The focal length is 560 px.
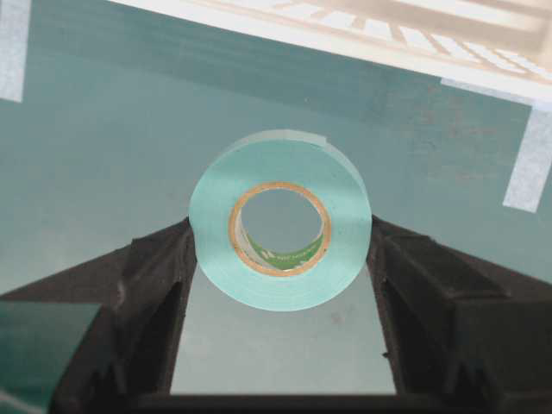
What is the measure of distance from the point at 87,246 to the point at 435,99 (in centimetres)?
22.2

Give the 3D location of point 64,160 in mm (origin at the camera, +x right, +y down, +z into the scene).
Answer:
(-123, -32, 332)

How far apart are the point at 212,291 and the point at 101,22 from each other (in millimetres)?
166

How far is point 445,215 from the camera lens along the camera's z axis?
30.8 centimetres

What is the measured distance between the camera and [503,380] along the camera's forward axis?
7.8 cm

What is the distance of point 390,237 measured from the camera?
13.3 cm

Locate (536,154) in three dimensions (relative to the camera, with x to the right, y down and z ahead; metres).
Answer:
(0.137, -0.031, 0.291)

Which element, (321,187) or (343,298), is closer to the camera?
(321,187)

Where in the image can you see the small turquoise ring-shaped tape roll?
(280, 220)

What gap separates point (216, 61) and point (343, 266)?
0.18 m

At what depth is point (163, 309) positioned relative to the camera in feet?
0.42

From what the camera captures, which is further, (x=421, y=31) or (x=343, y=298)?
(x=343, y=298)

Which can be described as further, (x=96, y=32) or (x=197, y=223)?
(x=96, y=32)

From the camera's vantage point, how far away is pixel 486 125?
0.29m

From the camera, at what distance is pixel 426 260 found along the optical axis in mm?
114

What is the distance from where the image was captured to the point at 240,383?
363 millimetres

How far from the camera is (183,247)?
13.5 cm

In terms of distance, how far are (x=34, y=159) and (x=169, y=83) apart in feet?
0.32
